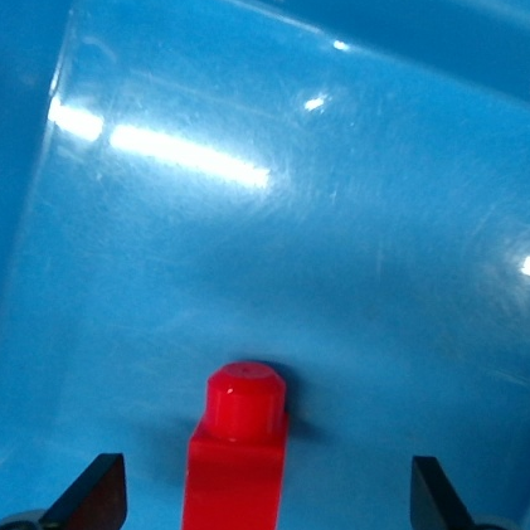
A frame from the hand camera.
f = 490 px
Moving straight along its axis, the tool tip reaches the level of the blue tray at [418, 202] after 1.4 centimetres.
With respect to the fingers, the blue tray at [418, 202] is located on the right.
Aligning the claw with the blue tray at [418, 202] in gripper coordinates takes 5.2 centimetres right and 9.6 centimetres up.
